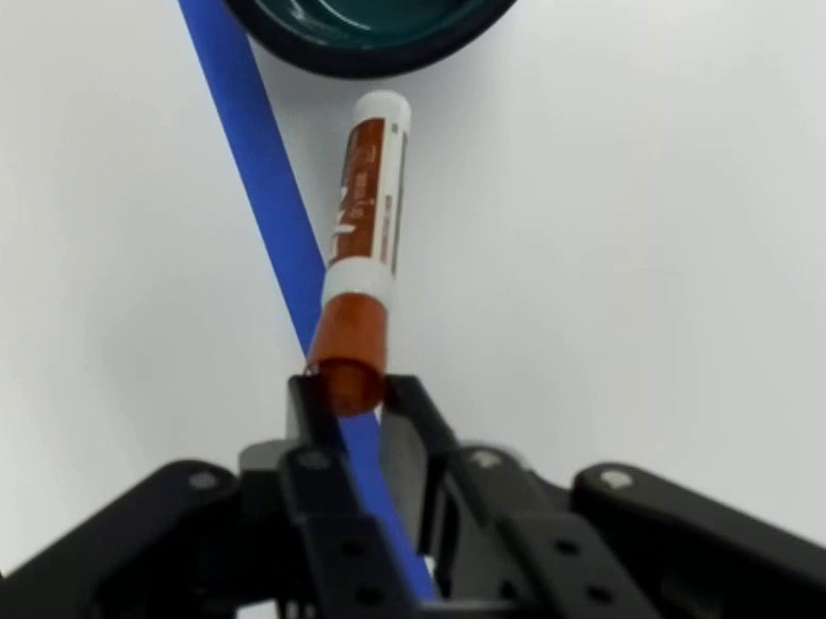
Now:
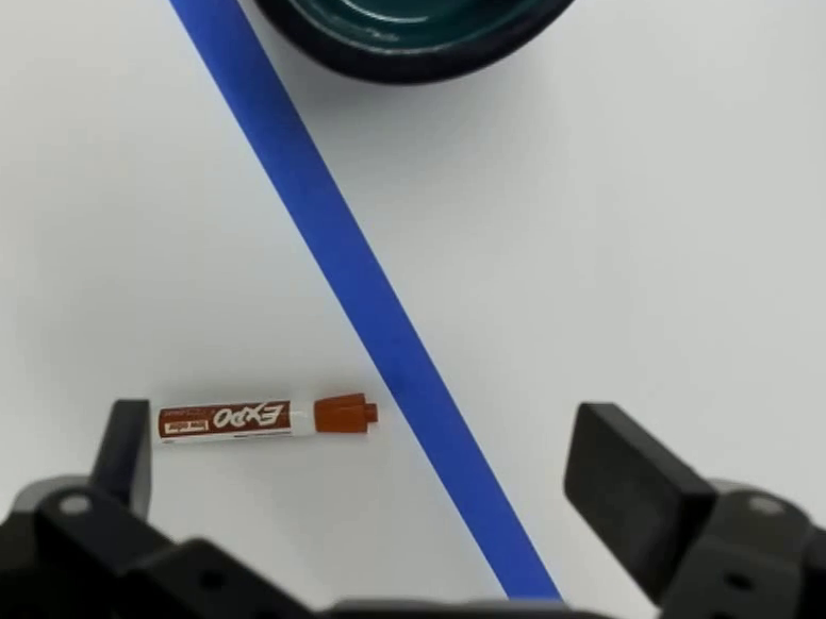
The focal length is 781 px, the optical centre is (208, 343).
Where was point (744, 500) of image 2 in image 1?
on the gripper
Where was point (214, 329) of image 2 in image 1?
[161, 286]
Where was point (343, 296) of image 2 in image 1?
[283, 275]
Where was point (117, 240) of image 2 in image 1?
[86, 186]
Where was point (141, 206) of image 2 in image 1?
[112, 157]
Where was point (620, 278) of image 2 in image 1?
[539, 304]
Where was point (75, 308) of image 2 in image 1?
[38, 243]
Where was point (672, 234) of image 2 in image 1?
[592, 270]
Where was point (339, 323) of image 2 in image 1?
[275, 301]
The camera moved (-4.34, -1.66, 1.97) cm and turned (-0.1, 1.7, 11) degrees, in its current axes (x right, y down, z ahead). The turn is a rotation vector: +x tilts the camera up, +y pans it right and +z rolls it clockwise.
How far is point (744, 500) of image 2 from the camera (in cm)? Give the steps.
Match in image 1: it moves with the camera, so can't triangulate
Depth ≈ 11.7 cm
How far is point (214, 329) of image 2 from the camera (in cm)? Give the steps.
Match in image 1: (161, 286)
Lens distortion: small
With the camera's turn undone = (161, 286) rotated by (0.1, -1.7, -11) degrees = (128, 297)
Shift in x = 128 - 214 = -86 px
Pixels from centre = 128 - 208 = -80 px
Depth = (focal length × move right - pixels from centre × move ahead) / shift = (781 × (-4.34) - (-80) × 1.97) / (-86) = (-3389.54 - (-157.6)) / (-86) = -3231.94 / (-86) = 37.6 cm
